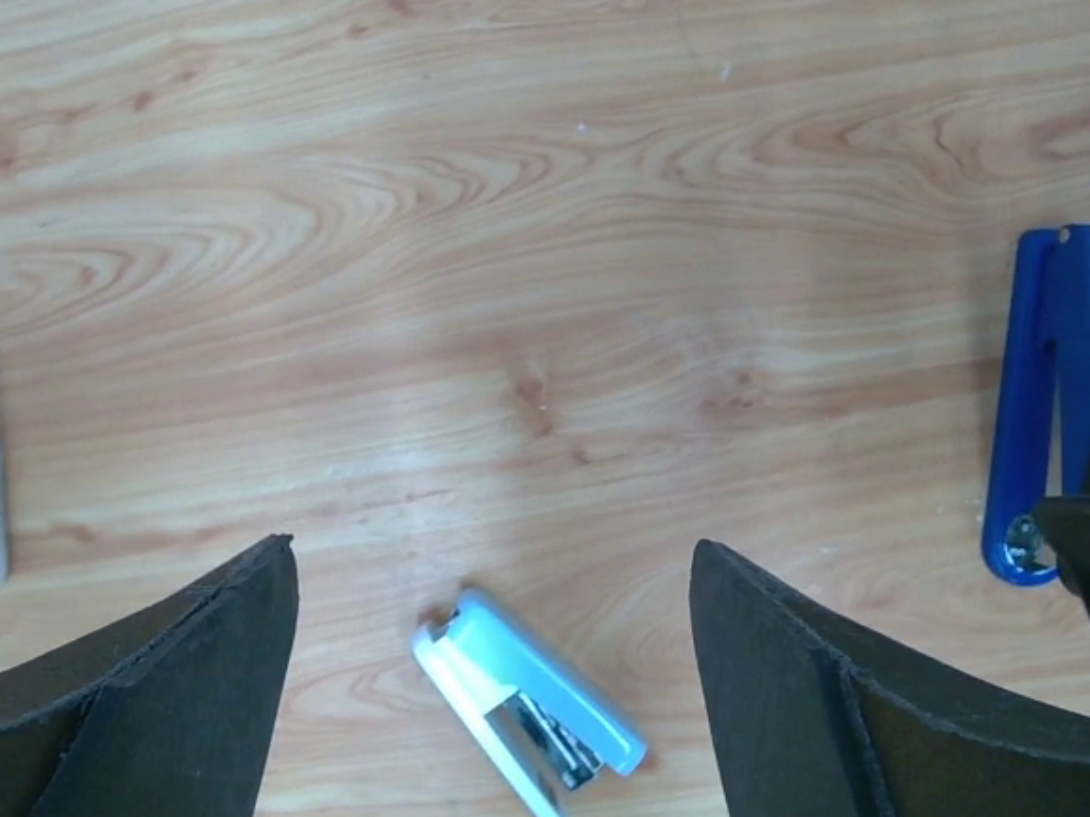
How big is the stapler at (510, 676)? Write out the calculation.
Real size ≈ 9.5 cm
Edge pixels: (456, 606), (591, 780)
Size in pixels = √((591 − 456)² + (780 − 606)²) = 220 px
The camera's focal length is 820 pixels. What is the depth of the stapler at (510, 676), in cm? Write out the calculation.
Distance from the camera = focal length × real size ÷ size in pixels = 820 × 9.5 ÷ 220 = 35.4 cm
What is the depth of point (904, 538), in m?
0.358
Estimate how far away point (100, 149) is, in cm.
34.6
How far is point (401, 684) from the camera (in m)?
0.367
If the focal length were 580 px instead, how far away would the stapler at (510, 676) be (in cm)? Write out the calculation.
Distance from the camera = focal length × real size ÷ size in pixels = 580 × 9.5 ÷ 220 = 25.0 cm
